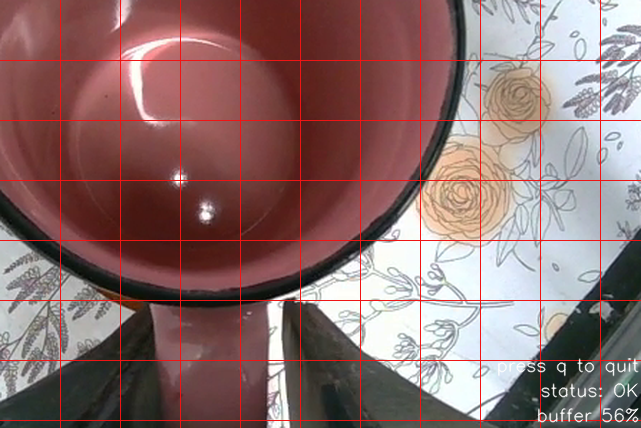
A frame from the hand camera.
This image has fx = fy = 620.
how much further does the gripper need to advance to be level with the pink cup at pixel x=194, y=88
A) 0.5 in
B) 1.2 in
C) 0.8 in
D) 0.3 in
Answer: B
